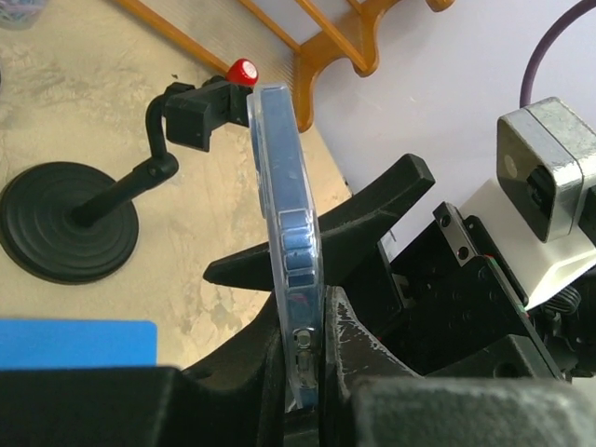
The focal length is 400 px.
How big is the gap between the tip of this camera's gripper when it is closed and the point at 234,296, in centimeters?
36.3

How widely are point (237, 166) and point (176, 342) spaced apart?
25.2 centimetres

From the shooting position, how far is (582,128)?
133 mm

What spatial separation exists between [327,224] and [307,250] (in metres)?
0.11

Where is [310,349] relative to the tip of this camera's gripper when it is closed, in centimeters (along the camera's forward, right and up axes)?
(-5.9, -0.4, -0.2)

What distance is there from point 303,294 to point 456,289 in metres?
0.10

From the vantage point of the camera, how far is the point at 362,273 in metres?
0.22

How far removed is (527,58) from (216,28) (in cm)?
47.5

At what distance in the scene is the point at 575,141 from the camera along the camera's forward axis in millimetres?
131

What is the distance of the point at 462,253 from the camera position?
0.589 feet

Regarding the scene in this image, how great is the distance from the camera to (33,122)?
383 millimetres

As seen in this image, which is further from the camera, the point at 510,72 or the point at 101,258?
the point at 510,72

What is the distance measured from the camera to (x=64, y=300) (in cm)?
35.9

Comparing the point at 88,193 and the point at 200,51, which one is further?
the point at 200,51

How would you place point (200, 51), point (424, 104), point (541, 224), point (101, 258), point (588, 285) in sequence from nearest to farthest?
point (541, 224)
point (588, 285)
point (101, 258)
point (200, 51)
point (424, 104)

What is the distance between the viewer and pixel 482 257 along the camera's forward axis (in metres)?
0.16

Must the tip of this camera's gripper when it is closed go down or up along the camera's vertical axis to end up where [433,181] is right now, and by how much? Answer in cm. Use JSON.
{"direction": "up", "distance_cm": 4.7}

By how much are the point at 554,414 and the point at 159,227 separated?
45.0 cm

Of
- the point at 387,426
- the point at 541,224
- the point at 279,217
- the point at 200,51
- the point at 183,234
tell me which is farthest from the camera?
the point at 200,51

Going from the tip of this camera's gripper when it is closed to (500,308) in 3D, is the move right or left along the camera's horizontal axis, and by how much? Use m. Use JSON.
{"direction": "right", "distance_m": 0.072}

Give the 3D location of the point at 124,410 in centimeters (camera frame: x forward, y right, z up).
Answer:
(3.3, -1.4, -1.5)

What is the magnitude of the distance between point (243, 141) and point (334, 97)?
0.858 ft

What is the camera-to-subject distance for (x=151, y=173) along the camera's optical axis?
29.1 cm

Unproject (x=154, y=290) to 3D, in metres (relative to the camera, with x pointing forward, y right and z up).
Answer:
(0.422, -0.145, -0.068)

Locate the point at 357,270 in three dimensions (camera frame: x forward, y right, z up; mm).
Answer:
(221, 33, -26)

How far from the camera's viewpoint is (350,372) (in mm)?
33

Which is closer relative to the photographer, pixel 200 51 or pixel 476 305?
pixel 476 305
